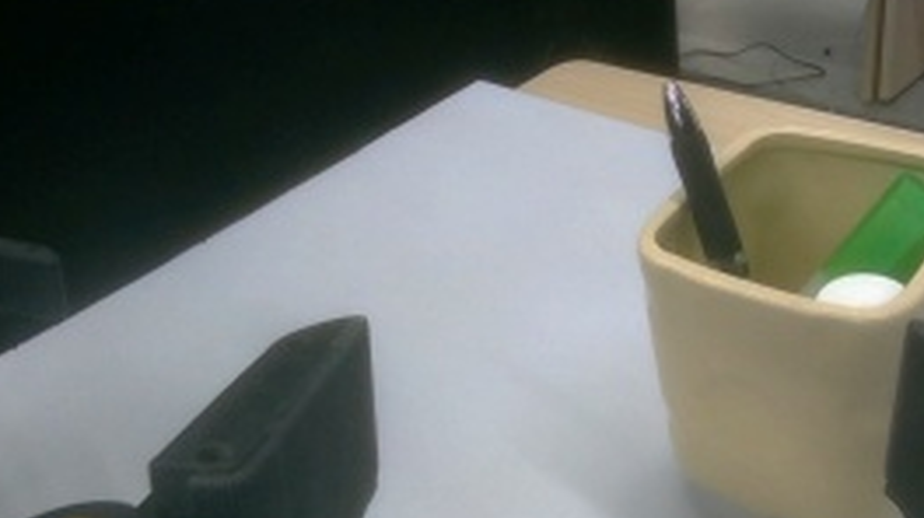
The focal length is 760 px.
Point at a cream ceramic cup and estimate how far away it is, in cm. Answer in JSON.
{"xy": [778, 362], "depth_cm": 20.4}
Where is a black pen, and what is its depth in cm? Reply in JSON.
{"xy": [691, 141], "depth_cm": 22.6}
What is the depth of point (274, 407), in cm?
7.4
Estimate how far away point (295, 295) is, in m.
0.435
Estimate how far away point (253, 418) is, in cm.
7.2
